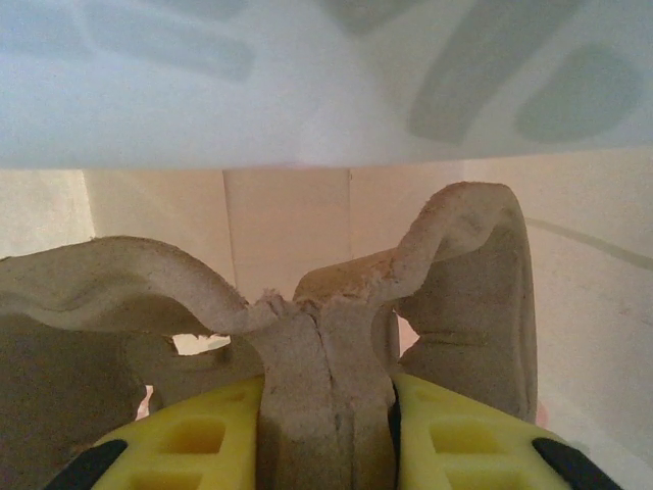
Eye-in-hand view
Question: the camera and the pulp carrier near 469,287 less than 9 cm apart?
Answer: no

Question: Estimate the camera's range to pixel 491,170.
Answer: 23.4 cm

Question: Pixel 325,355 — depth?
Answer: 7.0 cm

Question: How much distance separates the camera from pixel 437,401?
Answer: 7.6 cm

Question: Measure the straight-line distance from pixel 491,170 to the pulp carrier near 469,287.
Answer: 14.5 cm

